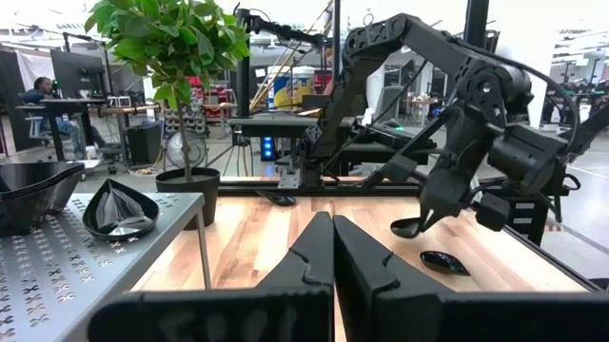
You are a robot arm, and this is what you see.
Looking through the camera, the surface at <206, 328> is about 4 cm away.
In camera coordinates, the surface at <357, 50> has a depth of 56 cm.
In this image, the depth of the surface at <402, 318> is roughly 5 cm.
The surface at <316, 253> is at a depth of 7 cm.
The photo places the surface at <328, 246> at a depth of 8 cm.
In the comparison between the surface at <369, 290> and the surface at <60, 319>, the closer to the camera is the surface at <369, 290>.
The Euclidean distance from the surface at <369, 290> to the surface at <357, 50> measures 57 cm.
